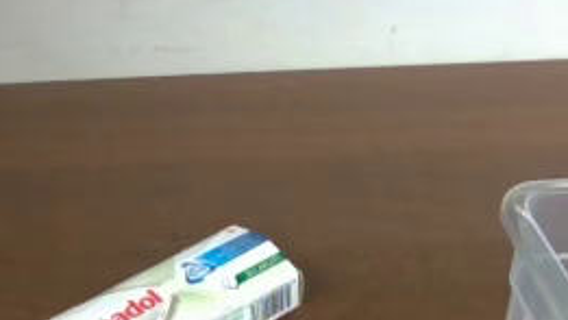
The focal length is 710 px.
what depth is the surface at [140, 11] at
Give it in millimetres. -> 598 millimetres
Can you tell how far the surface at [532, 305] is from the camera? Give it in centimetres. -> 25.4 centimetres
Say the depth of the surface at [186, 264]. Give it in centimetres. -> 34.0 centimetres
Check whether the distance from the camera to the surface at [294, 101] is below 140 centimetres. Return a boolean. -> true
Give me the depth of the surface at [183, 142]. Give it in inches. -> 20.5 inches
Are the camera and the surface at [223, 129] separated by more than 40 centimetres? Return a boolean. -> true
